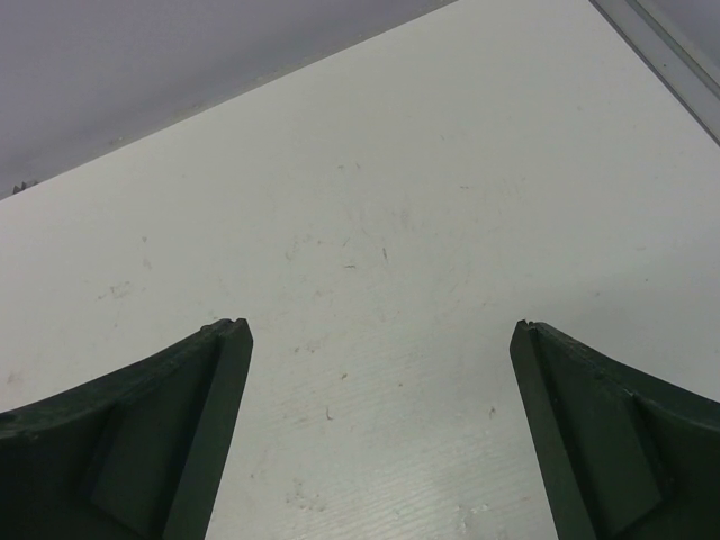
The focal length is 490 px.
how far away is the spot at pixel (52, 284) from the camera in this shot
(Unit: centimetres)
approx. 51.0 cm
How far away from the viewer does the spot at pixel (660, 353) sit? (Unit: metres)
approx. 0.286 m
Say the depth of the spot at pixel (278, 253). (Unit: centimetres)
approx. 42.9 cm
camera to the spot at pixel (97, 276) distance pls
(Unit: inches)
approx. 19.4 in
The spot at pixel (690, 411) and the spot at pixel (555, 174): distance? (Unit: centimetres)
approx. 33.1 cm
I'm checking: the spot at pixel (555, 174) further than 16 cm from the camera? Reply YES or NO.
YES
